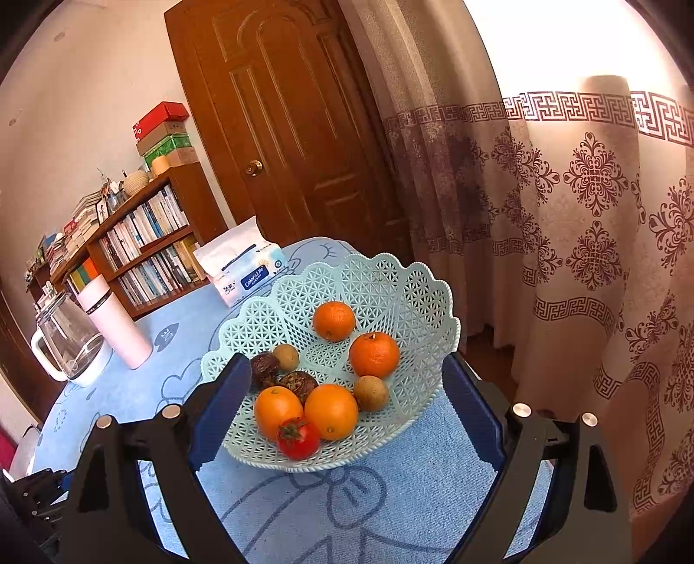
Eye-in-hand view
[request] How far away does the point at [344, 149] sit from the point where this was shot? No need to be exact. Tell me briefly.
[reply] Roughly 105 cm from the viewpoint.
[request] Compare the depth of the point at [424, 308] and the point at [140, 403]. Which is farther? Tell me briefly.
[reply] My answer is the point at [140, 403].
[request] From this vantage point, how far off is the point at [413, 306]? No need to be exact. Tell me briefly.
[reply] I'd say 23 cm.
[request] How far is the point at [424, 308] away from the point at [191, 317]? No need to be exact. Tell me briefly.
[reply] roughly 40 cm
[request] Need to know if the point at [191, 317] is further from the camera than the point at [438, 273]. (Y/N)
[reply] N
